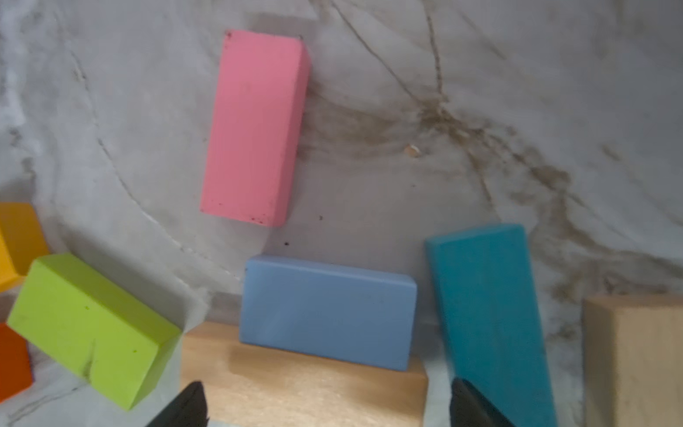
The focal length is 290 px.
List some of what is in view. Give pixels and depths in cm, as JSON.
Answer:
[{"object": "light blue block", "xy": [327, 312], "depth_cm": 10.0}, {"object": "pink block", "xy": [256, 127], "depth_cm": 10.1}, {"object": "plain wood block", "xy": [302, 400], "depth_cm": 10.1}]

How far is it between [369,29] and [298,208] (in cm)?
6.8

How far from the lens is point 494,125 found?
0.362ft

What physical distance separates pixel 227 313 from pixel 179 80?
0.296ft

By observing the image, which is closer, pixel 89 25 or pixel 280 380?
pixel 280 380

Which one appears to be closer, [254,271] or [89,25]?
[254,271]

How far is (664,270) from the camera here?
106 millimetres

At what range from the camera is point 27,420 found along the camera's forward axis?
12.3cm

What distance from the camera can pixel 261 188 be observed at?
10.1 cm

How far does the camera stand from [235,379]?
10.2 centimetres

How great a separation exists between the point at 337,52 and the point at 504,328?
0.108 meters

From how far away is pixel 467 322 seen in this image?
0.317 ft

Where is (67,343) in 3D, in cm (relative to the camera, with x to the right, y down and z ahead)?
(-10.6, 4.7, 10.6)

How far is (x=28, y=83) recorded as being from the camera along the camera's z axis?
123 mm

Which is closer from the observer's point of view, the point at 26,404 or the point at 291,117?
the point at 291,117

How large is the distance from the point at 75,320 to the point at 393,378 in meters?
0.120

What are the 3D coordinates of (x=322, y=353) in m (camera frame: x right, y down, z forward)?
(-0.007, 0.046, 0.100)

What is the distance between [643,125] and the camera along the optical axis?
4.21 inches
